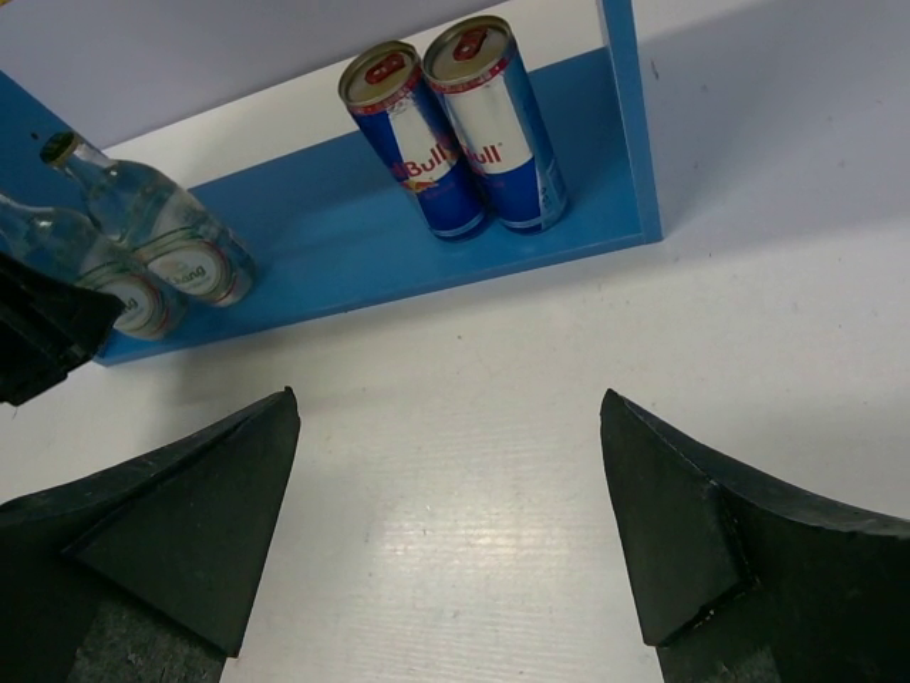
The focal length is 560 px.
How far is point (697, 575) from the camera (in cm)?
8.5
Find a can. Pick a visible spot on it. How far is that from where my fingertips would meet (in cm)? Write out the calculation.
Where the fingertips would meet: pixel (446, 408), depth ≈ 14.9 cm
Can: pixel (393, 106), depth ≈ 30.8 cm
Ahead = object depth - fingertip depth = 30.8 - 14.9 = 15.9 cm
Right of the fingertips ≈ -3.5 cm
Down from the fingertips ≈ -14.7 cm
Total distance = sqrt(ahead^2 + right^2 + down^2) = sqrt(15.9^2 + (-3.5)^2 + (-14.7)^2) = 21.9 cm
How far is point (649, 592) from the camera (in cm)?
10.9
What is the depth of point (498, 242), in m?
0.40
